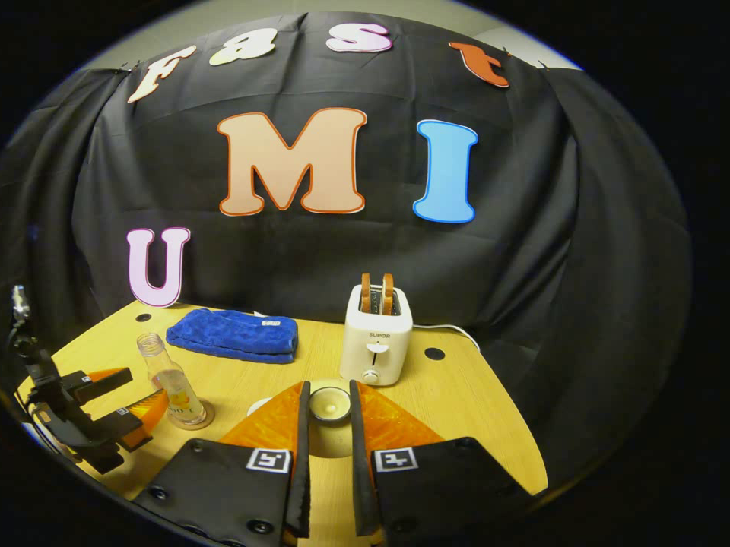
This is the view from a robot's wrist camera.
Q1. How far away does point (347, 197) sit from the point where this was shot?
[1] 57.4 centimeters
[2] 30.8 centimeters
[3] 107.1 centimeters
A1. 1

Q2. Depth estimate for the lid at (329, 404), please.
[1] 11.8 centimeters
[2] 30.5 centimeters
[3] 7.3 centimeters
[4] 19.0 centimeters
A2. 1

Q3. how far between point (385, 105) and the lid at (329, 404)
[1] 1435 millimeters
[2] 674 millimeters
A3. 2

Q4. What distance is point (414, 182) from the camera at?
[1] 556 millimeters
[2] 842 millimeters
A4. 1

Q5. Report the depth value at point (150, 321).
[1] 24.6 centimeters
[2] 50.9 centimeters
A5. 2

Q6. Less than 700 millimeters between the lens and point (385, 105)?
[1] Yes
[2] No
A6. 1

